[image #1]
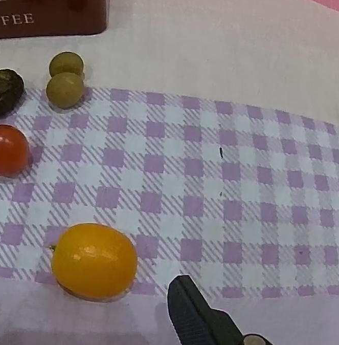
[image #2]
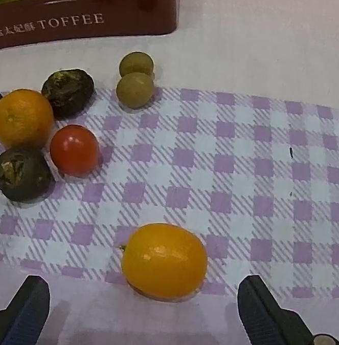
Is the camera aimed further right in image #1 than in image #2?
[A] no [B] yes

B

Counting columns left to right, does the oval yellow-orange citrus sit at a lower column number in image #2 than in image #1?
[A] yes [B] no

B

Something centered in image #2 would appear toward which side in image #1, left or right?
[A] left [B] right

A

